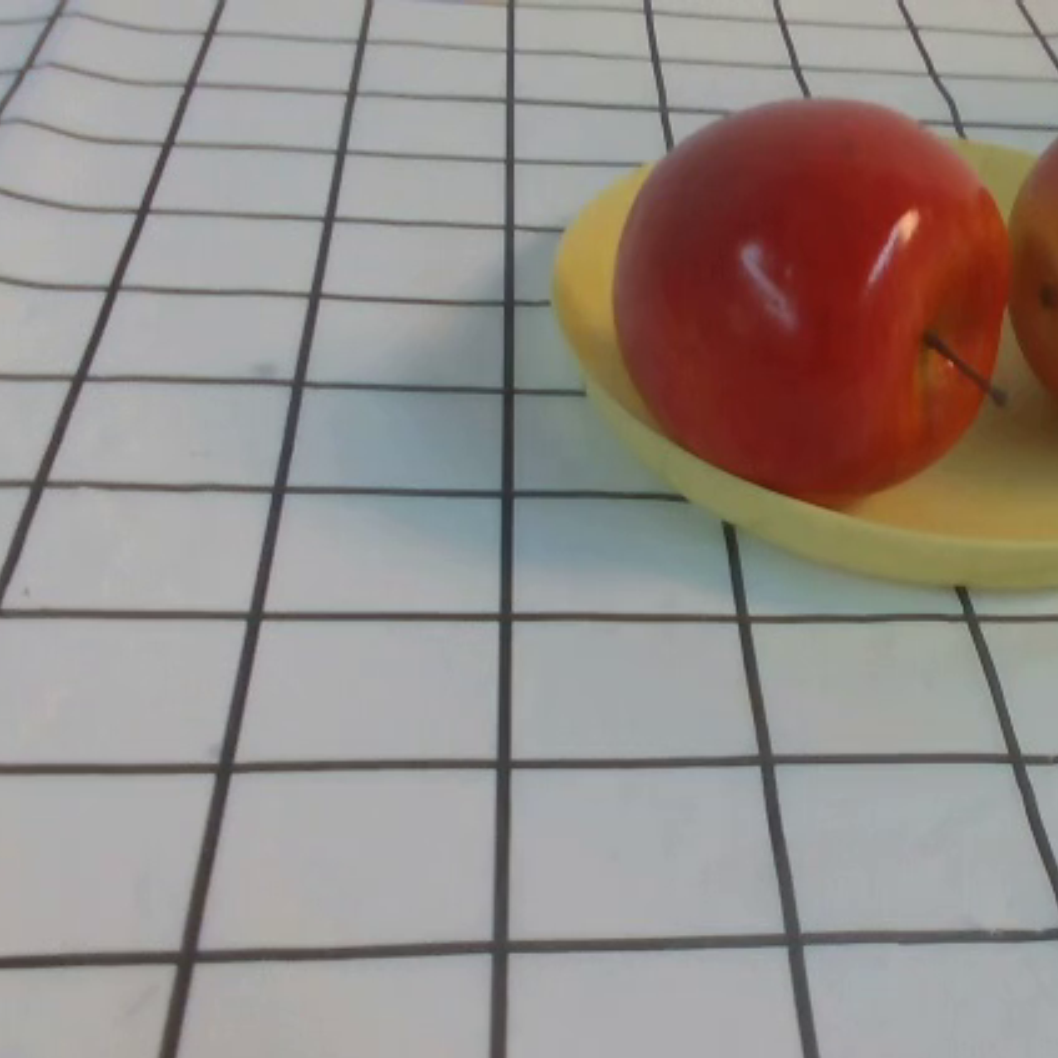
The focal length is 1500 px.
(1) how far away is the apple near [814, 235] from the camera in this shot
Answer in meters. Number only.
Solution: 0.29
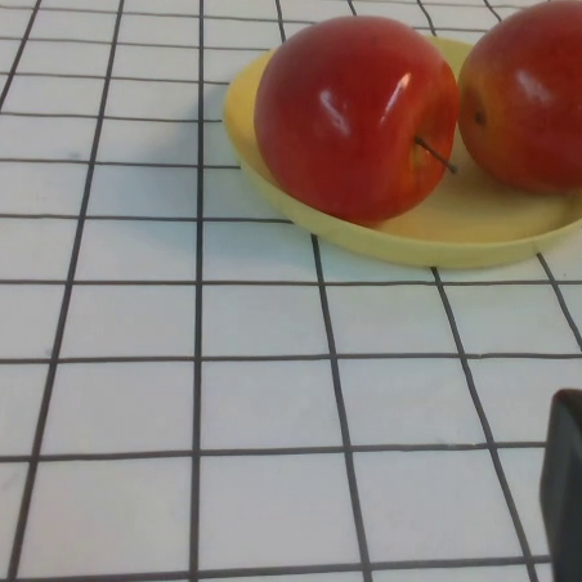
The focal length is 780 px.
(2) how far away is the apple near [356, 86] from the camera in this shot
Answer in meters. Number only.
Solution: 0.29
